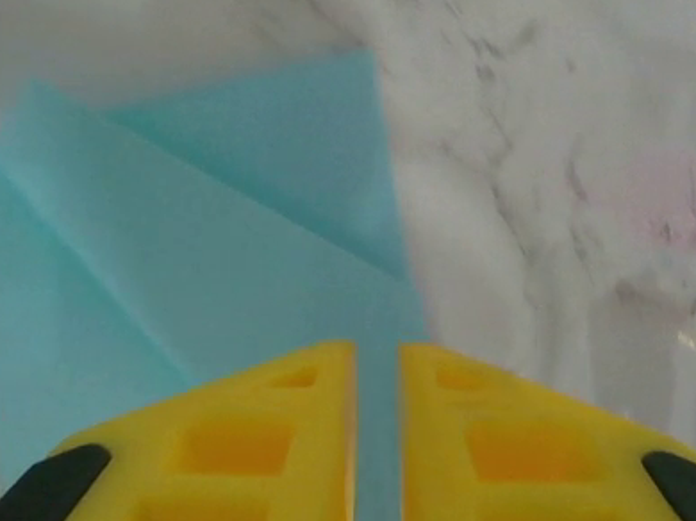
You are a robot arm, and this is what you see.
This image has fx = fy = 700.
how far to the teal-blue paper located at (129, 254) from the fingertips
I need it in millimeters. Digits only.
59
